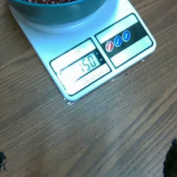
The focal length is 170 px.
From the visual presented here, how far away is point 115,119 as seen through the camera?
240mm

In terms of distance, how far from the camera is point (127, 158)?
0.756 feet

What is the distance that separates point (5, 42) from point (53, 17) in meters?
0.114

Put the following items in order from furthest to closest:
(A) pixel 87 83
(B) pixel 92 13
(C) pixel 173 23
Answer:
1. (C) pixel 173 23
2. (A) pixel 87 83
3. (B) pixel 92 13

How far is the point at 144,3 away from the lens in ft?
0.908

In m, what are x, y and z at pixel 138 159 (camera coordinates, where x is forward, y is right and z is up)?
(0.231, 0.067, -0.095)

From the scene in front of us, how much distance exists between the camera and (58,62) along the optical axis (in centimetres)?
23.4

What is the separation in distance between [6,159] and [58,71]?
135 mm

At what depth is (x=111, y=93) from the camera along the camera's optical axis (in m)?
0.247

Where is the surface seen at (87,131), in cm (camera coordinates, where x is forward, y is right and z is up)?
(23.6, -0.1, -5.8)

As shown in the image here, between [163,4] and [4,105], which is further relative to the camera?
[163,4]

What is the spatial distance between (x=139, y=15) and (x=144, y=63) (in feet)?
0.229

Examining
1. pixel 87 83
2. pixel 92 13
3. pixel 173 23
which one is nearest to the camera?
pixel 92 13

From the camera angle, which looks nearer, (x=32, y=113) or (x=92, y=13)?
(x=92, y=13)

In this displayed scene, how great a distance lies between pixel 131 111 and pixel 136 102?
0.014 m

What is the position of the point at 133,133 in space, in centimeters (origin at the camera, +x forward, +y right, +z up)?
(23.7, 6.1, -6.2)

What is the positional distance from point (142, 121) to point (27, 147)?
0.161m

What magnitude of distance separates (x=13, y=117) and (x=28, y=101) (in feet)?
0.095

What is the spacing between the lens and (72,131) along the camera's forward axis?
0.773ft

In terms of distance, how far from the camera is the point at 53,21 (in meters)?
0.197

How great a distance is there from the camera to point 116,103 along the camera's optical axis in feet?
0.802

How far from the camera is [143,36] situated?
0.809 ft

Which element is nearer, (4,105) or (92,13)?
(92,13)
